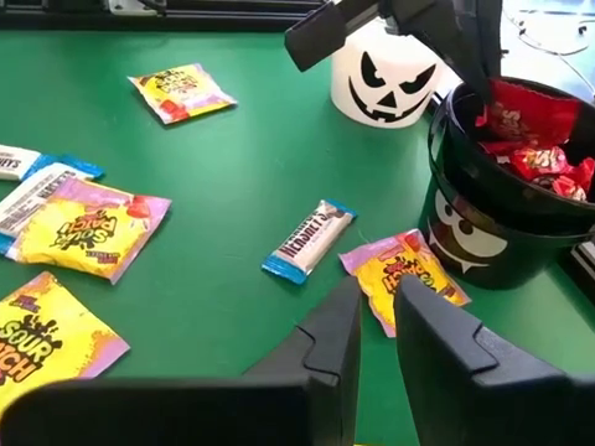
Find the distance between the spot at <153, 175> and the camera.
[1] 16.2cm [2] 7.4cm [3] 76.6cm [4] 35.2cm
4
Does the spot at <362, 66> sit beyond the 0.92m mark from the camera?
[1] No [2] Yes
1
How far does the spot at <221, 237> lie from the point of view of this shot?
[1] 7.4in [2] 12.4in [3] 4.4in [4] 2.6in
2
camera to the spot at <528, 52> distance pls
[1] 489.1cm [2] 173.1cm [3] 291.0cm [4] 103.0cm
3
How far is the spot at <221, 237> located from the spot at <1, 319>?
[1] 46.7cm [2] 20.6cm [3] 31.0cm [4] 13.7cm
4
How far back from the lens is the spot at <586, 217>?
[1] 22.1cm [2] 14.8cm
1
